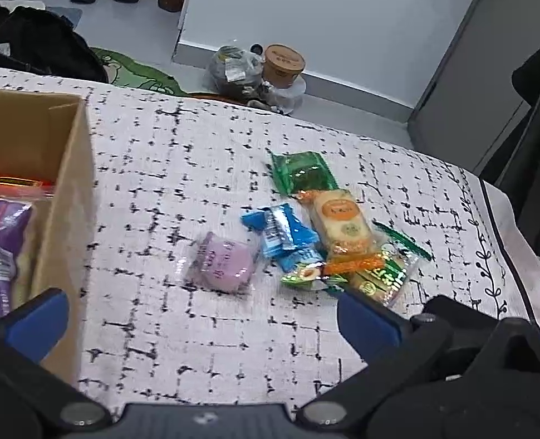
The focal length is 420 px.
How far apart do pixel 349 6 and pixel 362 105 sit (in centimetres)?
39.4

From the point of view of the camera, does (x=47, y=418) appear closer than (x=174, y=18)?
Yes

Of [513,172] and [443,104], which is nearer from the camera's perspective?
[513,172]

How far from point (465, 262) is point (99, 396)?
14.24 inches

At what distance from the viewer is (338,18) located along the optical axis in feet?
4.142

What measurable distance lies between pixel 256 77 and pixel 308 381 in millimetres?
1118

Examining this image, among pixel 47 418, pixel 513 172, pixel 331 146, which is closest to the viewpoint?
pixel 47 418

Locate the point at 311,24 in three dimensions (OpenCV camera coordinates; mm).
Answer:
(157, -648, 1281)

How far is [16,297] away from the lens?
20.9 centimetres

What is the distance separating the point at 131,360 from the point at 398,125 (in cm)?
150.6

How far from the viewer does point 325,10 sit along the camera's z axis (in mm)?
1244

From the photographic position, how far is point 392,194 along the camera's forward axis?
1.437 ft

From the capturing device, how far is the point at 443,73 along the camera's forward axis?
1367 millimetres

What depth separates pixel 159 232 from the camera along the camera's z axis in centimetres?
32.9

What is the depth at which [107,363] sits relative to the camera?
25.0 centimetres

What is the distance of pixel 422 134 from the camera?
1467 mm

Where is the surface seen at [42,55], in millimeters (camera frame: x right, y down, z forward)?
(-582, -425, 896)

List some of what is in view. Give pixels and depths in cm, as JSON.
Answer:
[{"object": "blue packet", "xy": [279, 234], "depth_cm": 32.7}, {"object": "paper cup", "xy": [285, 64], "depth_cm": 123.5}, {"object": "green packet", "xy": [302, 170], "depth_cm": 38.6}, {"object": "pink round snack", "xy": [224, 264], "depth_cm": 30.6}, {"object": "orange-wrapped biscuit pack", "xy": [343, 225], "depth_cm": 33.3}, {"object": "open cardboard box", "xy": [65, 178], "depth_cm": 21.8}]
